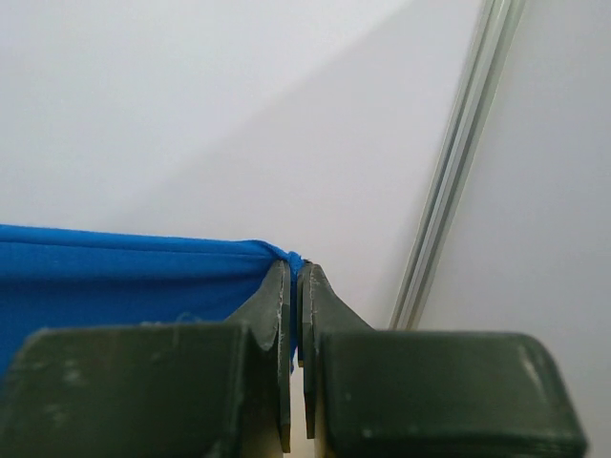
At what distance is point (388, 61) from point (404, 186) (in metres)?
0.165

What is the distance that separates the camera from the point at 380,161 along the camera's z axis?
1.642 ft

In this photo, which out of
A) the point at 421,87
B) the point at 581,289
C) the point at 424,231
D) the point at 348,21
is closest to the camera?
the point at 581,289

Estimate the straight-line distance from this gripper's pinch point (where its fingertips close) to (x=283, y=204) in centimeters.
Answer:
34.7

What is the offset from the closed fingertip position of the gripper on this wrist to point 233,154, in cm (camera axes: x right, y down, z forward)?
(-8.6, -10.8, 30.2)

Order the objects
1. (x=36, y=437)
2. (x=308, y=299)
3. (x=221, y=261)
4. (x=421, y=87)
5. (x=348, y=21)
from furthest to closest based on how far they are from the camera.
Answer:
1. (x=421, y=87)
2. (x=348, y=21)
3. (x=221, y=261)
4. (x=308, y=299)
5. (x=36, y=437)

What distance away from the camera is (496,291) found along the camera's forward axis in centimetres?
45.6

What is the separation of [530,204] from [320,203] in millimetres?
249

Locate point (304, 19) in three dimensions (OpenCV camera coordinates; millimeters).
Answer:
(-3, -231, 411)

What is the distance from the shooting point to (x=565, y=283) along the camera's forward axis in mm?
378

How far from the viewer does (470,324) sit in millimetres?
490

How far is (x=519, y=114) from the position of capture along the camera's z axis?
43.1cm

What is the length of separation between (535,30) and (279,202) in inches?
14.02

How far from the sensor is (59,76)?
37.6cm

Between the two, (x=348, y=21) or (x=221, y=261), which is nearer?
(x=221, y=261)

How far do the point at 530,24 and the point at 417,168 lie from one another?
204 millimetres

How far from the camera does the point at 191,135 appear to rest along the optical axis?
43.1 cm

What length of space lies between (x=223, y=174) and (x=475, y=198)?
0.327m

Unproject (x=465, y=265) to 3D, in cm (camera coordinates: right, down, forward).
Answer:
(21.5, 5.0, 50.5)

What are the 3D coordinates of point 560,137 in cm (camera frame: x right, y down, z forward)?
(26.6, -9.5, 38.7)

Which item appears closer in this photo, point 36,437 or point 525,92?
point 36,437

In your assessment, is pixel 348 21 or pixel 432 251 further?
pixel 432 251

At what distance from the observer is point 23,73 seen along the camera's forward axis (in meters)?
0.367

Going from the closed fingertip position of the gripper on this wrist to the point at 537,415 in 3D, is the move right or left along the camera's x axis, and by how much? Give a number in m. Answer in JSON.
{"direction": "right", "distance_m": 0.021}

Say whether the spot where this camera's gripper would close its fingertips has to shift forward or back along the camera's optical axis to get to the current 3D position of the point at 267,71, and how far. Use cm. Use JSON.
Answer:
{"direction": "forward", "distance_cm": 27.4}

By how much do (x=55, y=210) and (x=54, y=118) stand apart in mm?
104

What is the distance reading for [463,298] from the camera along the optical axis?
50.4 cm
